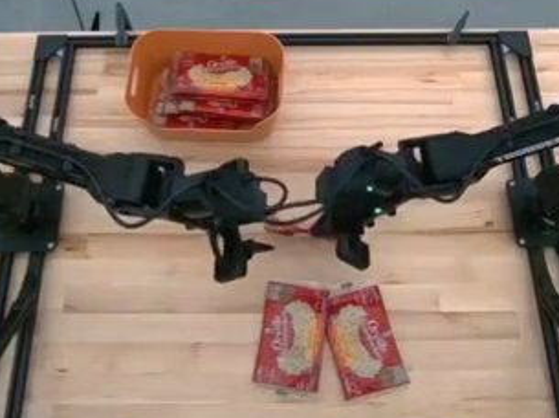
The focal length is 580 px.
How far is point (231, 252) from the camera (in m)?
0.812
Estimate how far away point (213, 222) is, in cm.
81.5
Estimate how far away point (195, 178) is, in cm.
71.5
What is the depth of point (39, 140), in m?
0.694
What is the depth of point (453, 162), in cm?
74.9
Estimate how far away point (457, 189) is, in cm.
76.1
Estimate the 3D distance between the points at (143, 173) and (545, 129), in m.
0.497
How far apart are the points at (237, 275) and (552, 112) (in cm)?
45.5
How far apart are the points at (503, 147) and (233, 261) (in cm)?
38.4
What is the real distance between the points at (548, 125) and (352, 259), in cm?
30.9
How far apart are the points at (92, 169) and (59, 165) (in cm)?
4.0
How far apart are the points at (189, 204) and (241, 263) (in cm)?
12.7
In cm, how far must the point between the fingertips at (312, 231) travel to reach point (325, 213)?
4.4
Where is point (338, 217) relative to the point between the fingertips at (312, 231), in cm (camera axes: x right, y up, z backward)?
3.5, 3.2, 5.5
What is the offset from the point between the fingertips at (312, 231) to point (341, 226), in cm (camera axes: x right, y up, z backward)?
3.9, 2.1, 7.0
